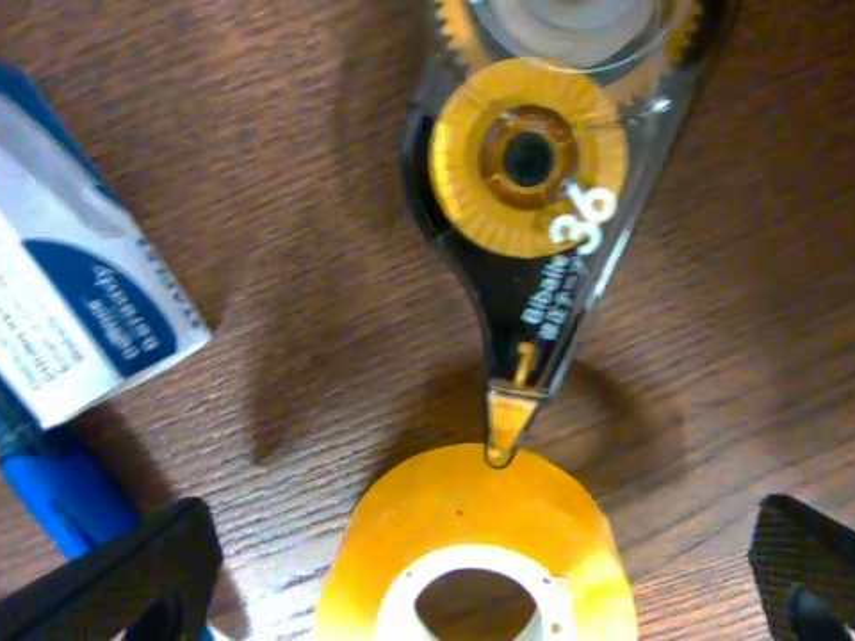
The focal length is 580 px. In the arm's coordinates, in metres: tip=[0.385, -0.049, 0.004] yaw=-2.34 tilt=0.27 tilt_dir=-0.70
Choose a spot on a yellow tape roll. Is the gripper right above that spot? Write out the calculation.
Yellow tape roll: at (474, 535)
Spot straight below the gripper: (486, 526)
Offset right in the image ~ -0.002 m
Offset up in the image ~ 0.001 m
Image right, in the arm's axes = (cos(yaw), sin(yaw)) = (cos(-2.34), sin(-2.34)) = (-0.696, -0.718)
Image up, in the arm's axes = (-sin(yaw), cos(yaw)) = (0.718, -0.696)
Move = offset right * image right + offset up * image up = -0.002 * (-0.696, -0.718) + 0.001 * (0.718, -0.696) = (0.002, 0.001) m
Target = tip + move = (0.385, -0.049) + (0.002, 0.001) = (0.387, -0.048) m
Length of the move = sqrt(0.002**2 + 0.001**2) = 0.002 m
Lined up (within 0.02 m)? 0.002 < 0.02, so yes
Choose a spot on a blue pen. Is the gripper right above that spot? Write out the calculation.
Blue pen: at (47, 488)
Spot straight below the gripper: (486, 526)
Offset right in the image ~ -0.076 m
Offset up in the image ~ 0.003 m
Image right, in the arm's axes = (cos(yaw), sin(yaw)) = (cos(-2.34), sin(-2.34)) = (-0.696, -0.718)
Image up, in the arm's axes = (-sin(yaw), cos(yaw)) = (0.718, -0.696)
Move = offset right * image right + offset up * image up = -0.076 * (-0.696, -0.718) + 0.003 * (0.718, -0.696) = (0.055, 0.052) m
Target = tip + move = (0.385, -0.049) + (0.055, 0.052) = (0.440, 0.003) m
Length of the move = sqrt(0.055**2 + 0.052**2) = 0.076 m
Lined up (within 0.02 m)? 0.076 >= 0.02, so no
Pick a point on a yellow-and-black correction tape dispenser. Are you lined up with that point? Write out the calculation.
Yellow-and-black correction tape dispenser: at (537, 178)
Spot straight below the gripper: (486, 526)
Offset right in the image ~ 0.007 m
Offset up in the image ~ 0.055 m
Image right, in the arm's axes = (cos(yaw), sin(yaw)) = (cos(-2.34), sin(-2.34)) = (-0.696, -0.718)
Image up, in the arm's axes = (-sin(yaw), cos(yaw)) = (0.718, -0.696)
Move = offset right * image right + offset up * image up = 0.007 * (-0.696, -0.718) + 0.055 * (0.718, -0.696) = (0.035, -0.043) m
Target = tip + move = (0.385, -0.049) + (0.035, -0.043) = (0.420, -0.092) m
Length of the move = sqrt(0.035**2 + (-0.043)**2) = 0.055 m
Lined up (within 0.02 m)? 0.055 >= 0.02, so no
